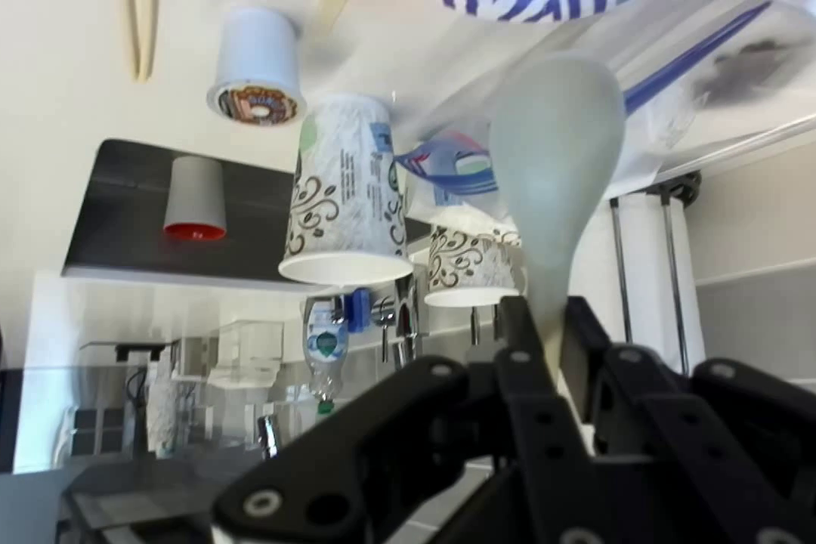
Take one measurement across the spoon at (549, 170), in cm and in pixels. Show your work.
Real size ≈ 6.1 cm
Endpoints: (528, 281), (572, 55)
Apparent size = √((572 - 528)² + (281 - 55)²) = 230 px
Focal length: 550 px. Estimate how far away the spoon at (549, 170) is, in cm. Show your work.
Depth = focal length × real size / apparent size = 550 × 6.1 / 230 = 14.6 cm
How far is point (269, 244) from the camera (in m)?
1.069
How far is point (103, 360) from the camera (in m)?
1.969
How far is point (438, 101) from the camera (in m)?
0.386
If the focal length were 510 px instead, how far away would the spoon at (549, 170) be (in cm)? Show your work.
Depth = focal length × real size / apparent size = 510 × 6.1 / 230 = 13.5 cm
